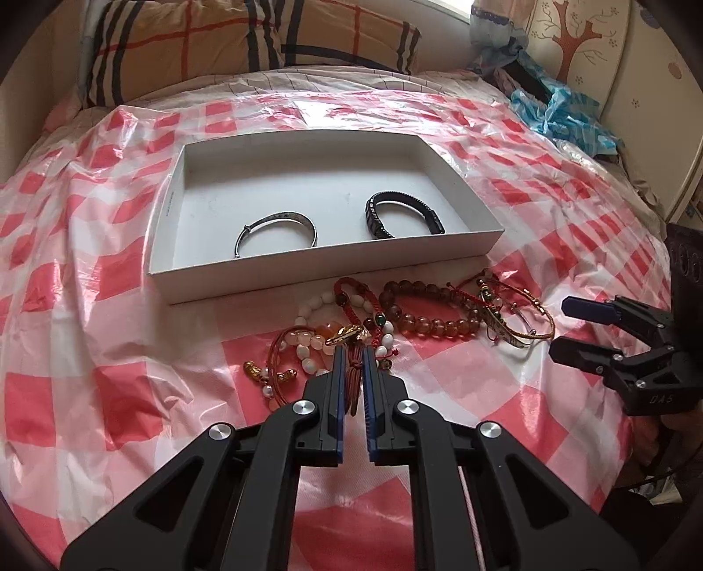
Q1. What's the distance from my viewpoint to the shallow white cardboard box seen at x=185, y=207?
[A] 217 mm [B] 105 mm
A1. [A] 217 mm

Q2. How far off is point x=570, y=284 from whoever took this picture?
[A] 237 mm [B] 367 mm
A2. [A] 237 mm

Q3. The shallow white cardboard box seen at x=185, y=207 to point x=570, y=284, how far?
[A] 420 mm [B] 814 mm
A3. [A] 420 mm

